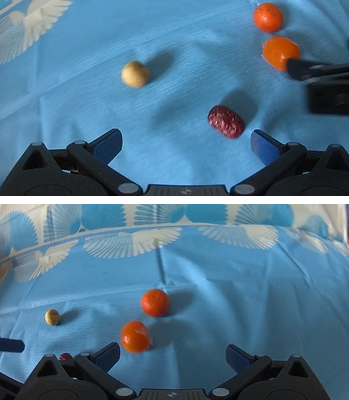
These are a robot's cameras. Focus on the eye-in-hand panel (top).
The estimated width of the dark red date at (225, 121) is 2 centimetres.
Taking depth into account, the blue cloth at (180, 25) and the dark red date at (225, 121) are 13 centimetres apart.
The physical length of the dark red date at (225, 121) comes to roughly 3 centimetres.
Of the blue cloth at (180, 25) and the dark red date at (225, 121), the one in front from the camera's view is the dark red date.
